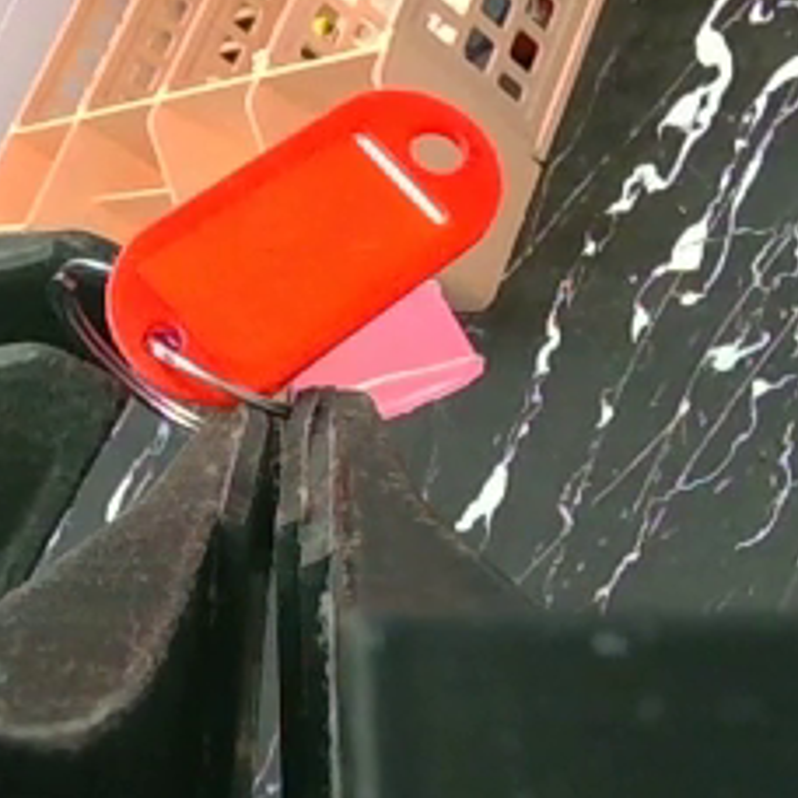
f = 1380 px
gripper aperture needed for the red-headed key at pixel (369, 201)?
0.8 inches
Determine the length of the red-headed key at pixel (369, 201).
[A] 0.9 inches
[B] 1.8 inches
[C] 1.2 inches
B
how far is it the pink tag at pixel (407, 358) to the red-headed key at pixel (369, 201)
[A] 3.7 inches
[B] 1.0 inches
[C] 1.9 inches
B
